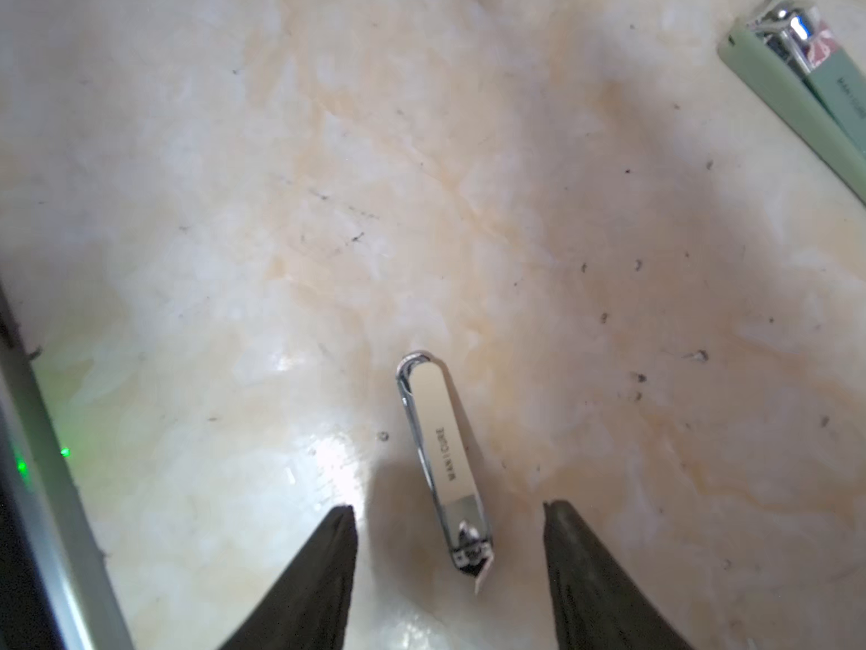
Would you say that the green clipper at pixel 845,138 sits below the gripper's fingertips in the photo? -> no
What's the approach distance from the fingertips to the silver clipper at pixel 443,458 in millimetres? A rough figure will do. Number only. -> 20
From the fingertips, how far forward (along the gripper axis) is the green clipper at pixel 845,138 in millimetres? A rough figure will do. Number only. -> 63
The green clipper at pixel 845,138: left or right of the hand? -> right
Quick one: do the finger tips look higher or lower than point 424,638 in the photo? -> higher
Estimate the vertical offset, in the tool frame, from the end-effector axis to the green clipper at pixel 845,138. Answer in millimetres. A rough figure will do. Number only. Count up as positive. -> 84
